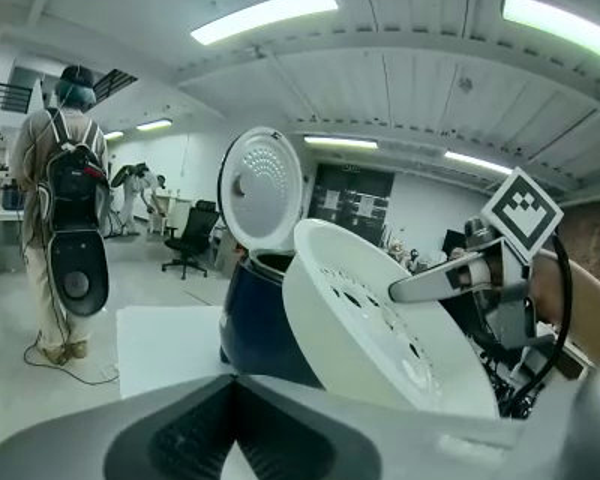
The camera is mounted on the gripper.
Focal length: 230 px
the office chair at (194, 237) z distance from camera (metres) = 2.97
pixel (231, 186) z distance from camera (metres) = 0.41
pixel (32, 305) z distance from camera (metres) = 0.94
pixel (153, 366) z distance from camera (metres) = 0.30
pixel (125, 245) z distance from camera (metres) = 2.98
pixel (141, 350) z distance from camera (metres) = 0.33
